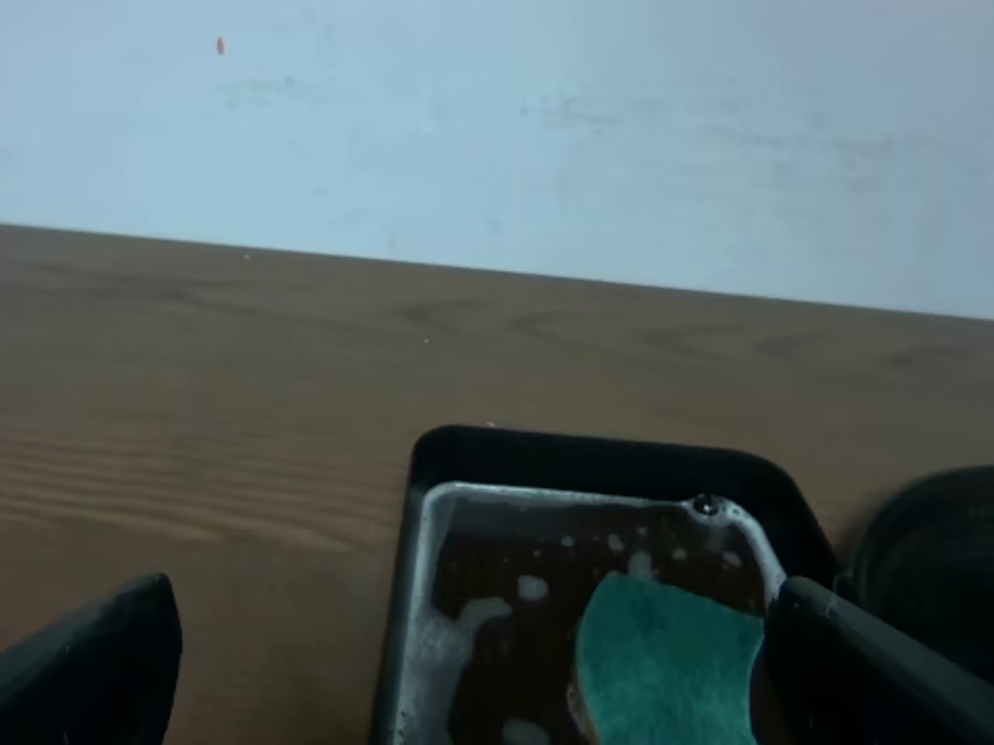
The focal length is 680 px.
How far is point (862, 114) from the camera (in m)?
0.543
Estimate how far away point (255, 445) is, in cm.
37.3
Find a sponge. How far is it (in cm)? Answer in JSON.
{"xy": [665, 644], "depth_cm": 24.7}
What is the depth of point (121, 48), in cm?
51.6
